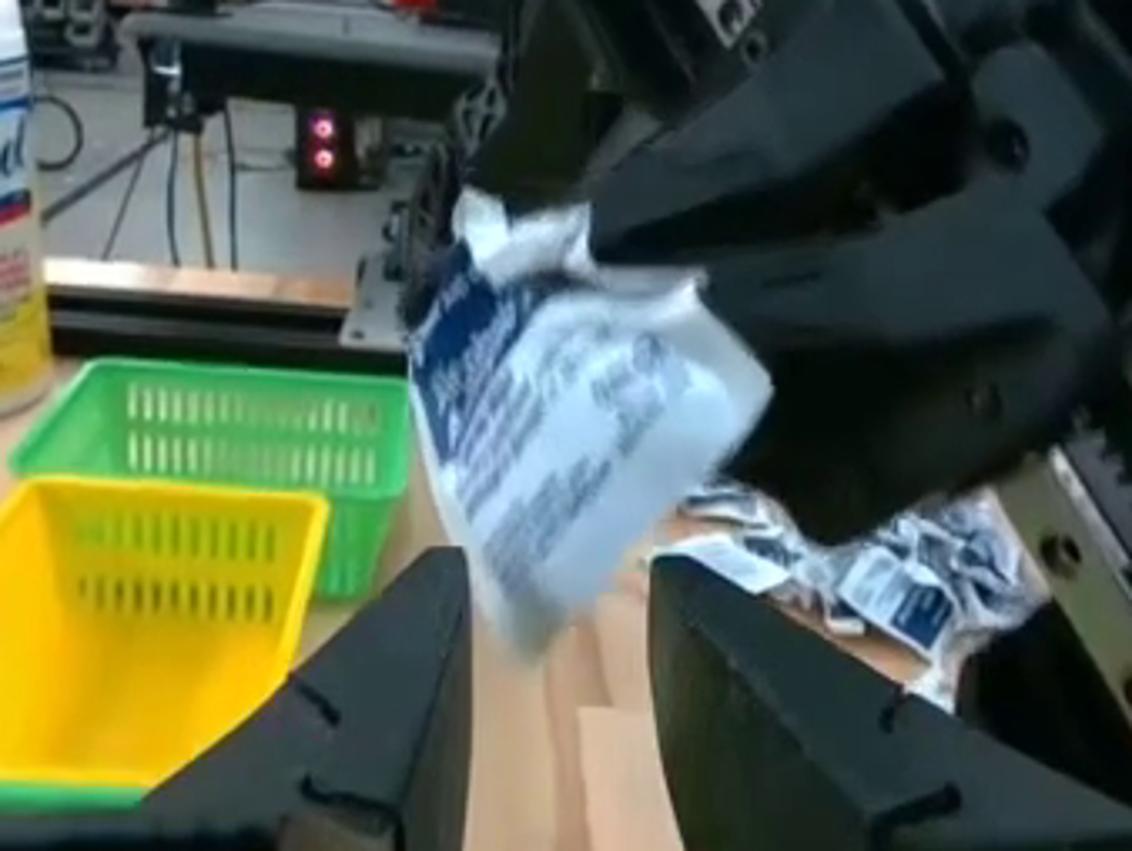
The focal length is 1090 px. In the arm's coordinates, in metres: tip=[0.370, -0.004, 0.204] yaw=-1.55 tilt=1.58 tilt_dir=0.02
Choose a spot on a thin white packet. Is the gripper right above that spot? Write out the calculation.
Thin white packet: at (591, 393)
Going straight down, the gripper lands at: (572, 596)
Error right in the image ~ 0.000 m
Error up in the image ~ 0.011 m
Image right, in the arm's axes = (cos(yaw), sin(yaw)) = (cos(-1.55), sin(-1.55)) = (0.021, -1.000)
Image up, in the arm's axes = (-sin(yaw), cos(yaw)) = (1.000, 0.021)
Move = error right * image right + error up * image up = 0.000 * (0.021, -1.000) + 0.011 * (1.000, 0.021) = (0.011, 0.000) m
Goal = tip + move = (0.370, -0.004) + (0.011, 0.000) = (0.381, -0.004) m
Length of the move = sqrt(0.011**2 + 0.000**2) = 0.011 m
Lined up (within 0.02 m)? 0.011 < 0.02, so yes
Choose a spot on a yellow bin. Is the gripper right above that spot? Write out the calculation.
Yellow bin: at (95, 648)
Going straight down, the gripper lands at: (572, 596)
Error right in the image ~ -0.136 m
Error up in the image ~ 0.250 m, after correcting for the viewing angle (in raw pixels, the point is below the landing spot)
Image right, in the arm's axes = (cos(yaw), sin(yaw)) = (cos(-1.55), sin(-1.55)) = (0.021, -1.000)
Image up, in the arm's axes = (-sin(yaw), cos(yaw)) = (1.000, 0.021)
Move = error right * image right + error up * image up = -0.136 * (0.021, -1.000) + 0.250 * (1.000, 0.021) = (0.247, 0.141) m
Goal = tip + move = (0.370, -0.004) + (0.247, 0.141) = (0.617, 0.137) m
Length of the move = sqrt(0.247**2 + 0.141**2) = 0.284 m
Lined up (within 0.02 m)? 0.284 >= 0.02, so no
